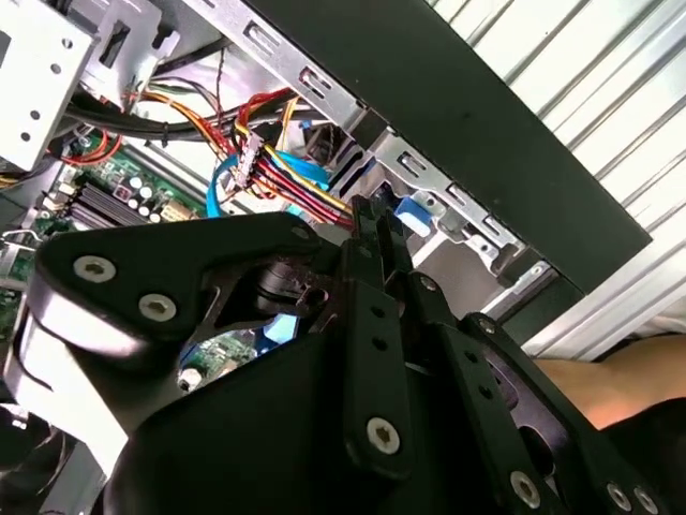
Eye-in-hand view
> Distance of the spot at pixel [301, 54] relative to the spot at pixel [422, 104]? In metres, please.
Approx. 0.045 m.
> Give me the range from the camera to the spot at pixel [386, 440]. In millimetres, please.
Approx. 64 mm.
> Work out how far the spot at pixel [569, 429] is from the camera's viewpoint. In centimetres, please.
Approx. 9.3 cm.
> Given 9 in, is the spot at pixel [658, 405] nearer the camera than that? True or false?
False.
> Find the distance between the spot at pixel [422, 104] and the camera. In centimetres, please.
Approx. 14.9 cm.
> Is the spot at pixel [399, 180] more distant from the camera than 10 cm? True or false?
True.
